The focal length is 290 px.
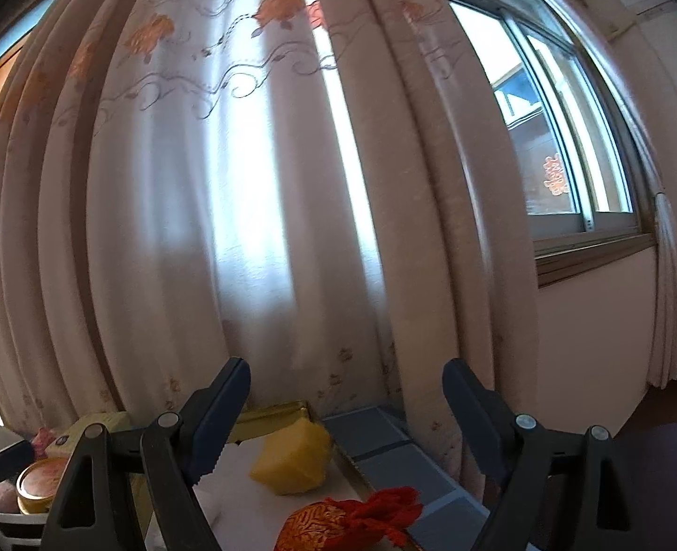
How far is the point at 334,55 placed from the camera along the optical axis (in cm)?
27.9

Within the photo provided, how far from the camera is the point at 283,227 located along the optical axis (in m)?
0.344

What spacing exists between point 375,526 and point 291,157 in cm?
36.0

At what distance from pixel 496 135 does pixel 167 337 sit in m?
0.505

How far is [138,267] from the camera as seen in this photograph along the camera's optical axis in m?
0.295

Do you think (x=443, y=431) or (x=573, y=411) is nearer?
(x=443, y=431)

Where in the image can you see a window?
(553, 147)

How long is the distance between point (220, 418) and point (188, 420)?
1.3cm

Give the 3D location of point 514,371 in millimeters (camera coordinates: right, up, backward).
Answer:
(232, -127, -316)

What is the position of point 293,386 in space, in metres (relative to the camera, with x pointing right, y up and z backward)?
(-0.059, -0.145, -0.358)

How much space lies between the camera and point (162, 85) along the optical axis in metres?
0.279

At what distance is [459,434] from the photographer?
25.2 centimetres

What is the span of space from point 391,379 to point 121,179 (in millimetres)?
461

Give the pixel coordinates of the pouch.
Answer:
[338, 533]

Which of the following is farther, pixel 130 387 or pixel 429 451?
pixel 130 387

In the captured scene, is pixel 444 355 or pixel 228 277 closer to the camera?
pixel 444 355

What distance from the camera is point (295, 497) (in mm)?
202

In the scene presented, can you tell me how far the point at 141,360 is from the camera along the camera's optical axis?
0.304 metres

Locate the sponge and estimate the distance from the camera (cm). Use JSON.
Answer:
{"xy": [295, 458], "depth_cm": 19.7}

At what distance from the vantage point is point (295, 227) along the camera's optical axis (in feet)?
1.118
